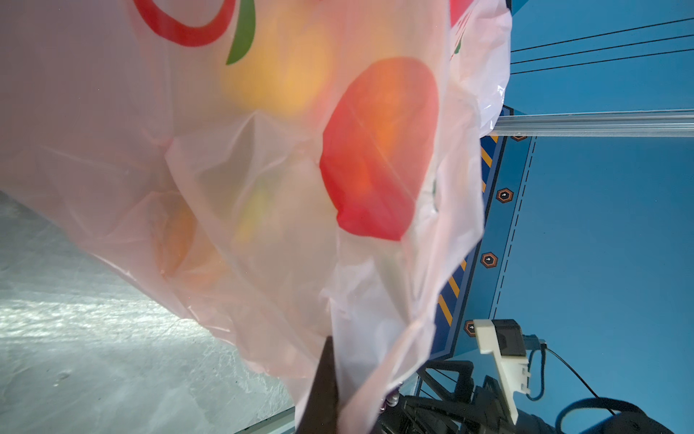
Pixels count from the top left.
[request] I want to know how far point (x=603, y=193) is from point (x=78, y=43). Report lengths in m.
[reply] I'd say 0.963 m.
[request] Say the depth of point (x=78, y=43). Report lengths in m.
[reply] 0.116 m or so.
[request] By how much does the camera's distance to point (x=444, y=321) exceed its distance to point (x=160, y=201), in m?
[reply] Estimated 0.626 m.
[request] What's the camera depth reading for point (x=168, y=170), in m?
[reply] About 0.148 m.
[request] Distance of point (x=66, y=311) from the lens, in m?
[reply] That's 0.138 m.
